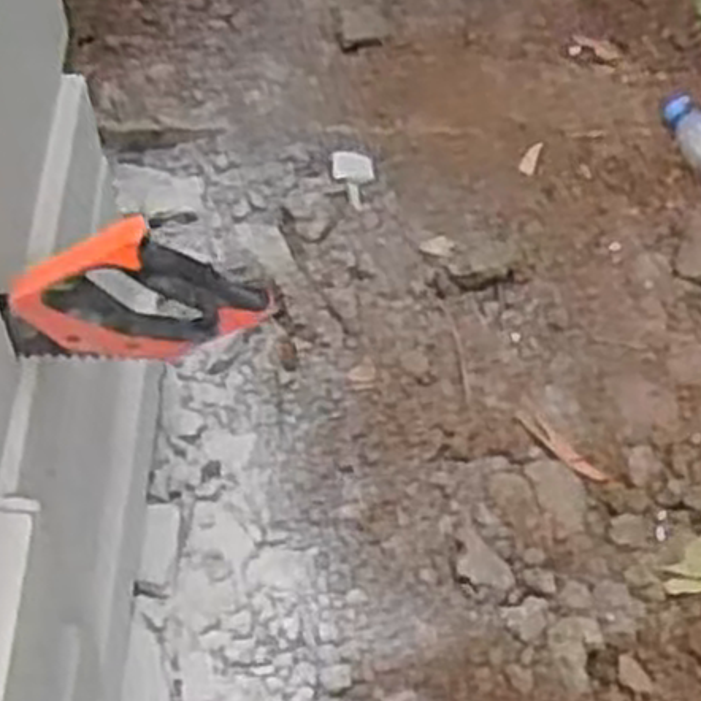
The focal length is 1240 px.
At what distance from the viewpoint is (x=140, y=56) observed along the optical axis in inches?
60.74

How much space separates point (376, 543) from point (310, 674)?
0.495 ft

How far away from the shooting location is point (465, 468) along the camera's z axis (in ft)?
4.243

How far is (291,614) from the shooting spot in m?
1.206

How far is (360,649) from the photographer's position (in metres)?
1.182

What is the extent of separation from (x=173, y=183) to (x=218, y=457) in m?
0.348

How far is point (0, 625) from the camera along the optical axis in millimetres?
782

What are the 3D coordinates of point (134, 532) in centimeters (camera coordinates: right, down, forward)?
(-20.9, 17.7, 121.0)

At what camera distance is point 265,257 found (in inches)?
55.94

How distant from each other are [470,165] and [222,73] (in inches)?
12.67

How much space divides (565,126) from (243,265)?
18.07 inches

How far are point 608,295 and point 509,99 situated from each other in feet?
0.997

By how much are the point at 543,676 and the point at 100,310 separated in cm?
56.4

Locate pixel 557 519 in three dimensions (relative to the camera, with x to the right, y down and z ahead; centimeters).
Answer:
(21.3, 17.4, 125.9)

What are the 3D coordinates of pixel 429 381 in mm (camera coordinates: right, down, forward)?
(88, 35, 1370)

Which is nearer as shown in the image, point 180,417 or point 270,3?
point 180,417

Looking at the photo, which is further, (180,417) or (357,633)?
(180,417)

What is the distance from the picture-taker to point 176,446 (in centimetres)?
132.2

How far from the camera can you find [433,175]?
1.507m

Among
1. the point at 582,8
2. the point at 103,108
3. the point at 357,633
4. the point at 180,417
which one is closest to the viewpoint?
the point at 357,633

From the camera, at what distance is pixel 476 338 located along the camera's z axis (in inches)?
55.53

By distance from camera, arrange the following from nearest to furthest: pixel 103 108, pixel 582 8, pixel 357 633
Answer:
pixel 357 633 → pixel 103 108 → pixel 582 8

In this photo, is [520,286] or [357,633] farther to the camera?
[520,286]
